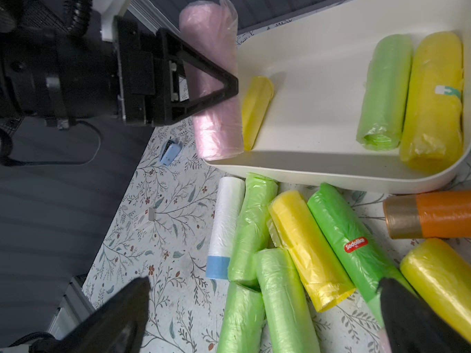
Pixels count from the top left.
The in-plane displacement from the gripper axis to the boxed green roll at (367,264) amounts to 10.1 cm right and 10.6 cm down.
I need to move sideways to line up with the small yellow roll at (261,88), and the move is 1.2 cm left.
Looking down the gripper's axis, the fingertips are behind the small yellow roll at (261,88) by 37.4 cm.
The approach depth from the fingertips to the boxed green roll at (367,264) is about 10.4 cm.
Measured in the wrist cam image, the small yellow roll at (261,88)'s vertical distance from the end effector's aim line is 0.4 cm up.
